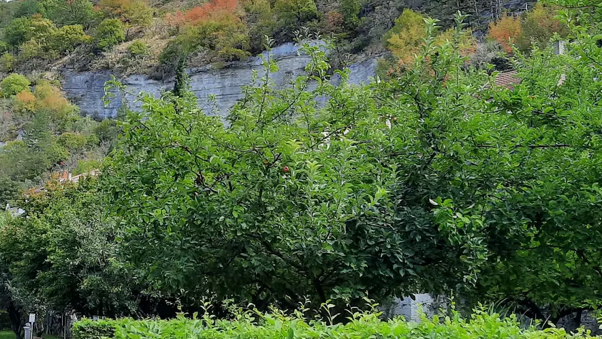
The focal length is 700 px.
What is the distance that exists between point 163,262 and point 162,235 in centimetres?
38

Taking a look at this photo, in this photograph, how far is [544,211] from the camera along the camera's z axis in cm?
759

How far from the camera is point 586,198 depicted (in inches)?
284

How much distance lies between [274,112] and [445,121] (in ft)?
6.70

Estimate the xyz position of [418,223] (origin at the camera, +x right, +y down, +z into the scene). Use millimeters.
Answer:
(1195, 556, 7206)

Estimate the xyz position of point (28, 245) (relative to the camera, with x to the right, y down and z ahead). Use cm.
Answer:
(-1184, 329, 2989)

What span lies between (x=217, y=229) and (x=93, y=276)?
15118mm

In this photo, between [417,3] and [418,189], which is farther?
[417,3]

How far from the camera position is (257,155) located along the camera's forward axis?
7.62 meters

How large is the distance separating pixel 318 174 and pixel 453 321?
2328 mm

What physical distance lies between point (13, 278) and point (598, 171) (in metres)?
35.0

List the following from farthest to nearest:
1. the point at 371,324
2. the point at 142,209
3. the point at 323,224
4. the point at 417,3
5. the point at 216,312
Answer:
the point at 417,3
the point at 216,312
the point at 142,209
the point at 323,224
the point at 371,324

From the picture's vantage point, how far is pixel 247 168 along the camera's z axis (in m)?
7.50

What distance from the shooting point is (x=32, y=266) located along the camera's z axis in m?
29.1

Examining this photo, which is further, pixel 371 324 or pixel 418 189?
pixel 418 189

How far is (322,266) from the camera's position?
7314mm

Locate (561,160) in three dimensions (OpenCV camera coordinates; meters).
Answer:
(2.85, -0.09, 7.82)

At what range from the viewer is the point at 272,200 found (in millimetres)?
7151

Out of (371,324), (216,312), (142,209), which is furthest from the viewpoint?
(216,312)

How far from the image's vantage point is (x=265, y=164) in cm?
750

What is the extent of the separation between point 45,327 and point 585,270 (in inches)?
1559

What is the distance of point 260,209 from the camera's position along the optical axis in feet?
23.8
